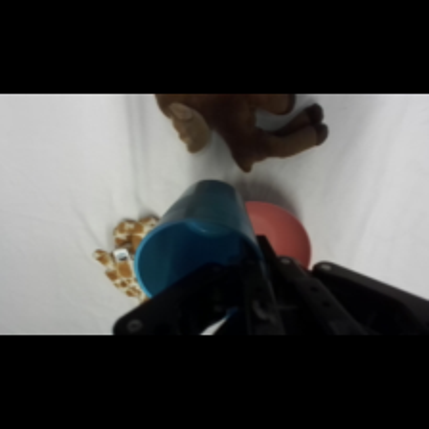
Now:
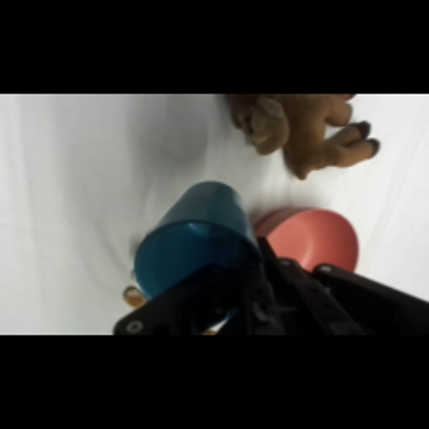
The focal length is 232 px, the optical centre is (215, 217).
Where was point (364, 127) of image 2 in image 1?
[315, 112]
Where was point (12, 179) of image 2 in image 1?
[26, 182]
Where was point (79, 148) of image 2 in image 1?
[61, 158]
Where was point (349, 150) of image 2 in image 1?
[286, 139]
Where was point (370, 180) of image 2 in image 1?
[348, 168]
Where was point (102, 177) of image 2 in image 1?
[80, 178]
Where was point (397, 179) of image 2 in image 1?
[390, 164]
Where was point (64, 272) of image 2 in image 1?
[67, 249]
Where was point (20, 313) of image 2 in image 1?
[45, 275]
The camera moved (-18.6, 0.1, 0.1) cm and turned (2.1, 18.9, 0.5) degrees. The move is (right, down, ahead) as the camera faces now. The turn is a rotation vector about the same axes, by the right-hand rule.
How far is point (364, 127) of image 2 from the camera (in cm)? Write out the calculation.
Same point in image 1: (315, 112)
Lens distortion: small
Corrected for the turn = (315, 112) rotated by (-2.1, -18.9, -0.5) degrees = (231, 129)
Disparity in x = 231 - 364 = -133 px
Pixels from centre = 231 - 215 = 16 px
Depth = (focal length * move right - pixels from centre * move ahead) / disparity = (232 * (-18.6) - 16 * 0.1) / (-133) = (-4315.2 - 1.6) / (-133) = -4316.8 / (-133) = 32.5 cm
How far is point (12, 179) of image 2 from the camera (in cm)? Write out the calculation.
Same point in image 1: (26, 182)
Lens distortion: small
Corrected for the turn = (26, 182) rotated by (-2.1, -18.9, -0.5) degrees = (-155, 179)
Disparity in x = -155 - 12 = -167 px
Pixels from centre = -155 - 215 = -370 px
Depth = (focal length * move right - pixels from centre * move ahead) / disparity = (232 * (-18.6) - (-370) * 0.1) / (-167) = (-4315.2 - (-37)) / (-167) = -4278.2 / (-167) = 25.6 cm
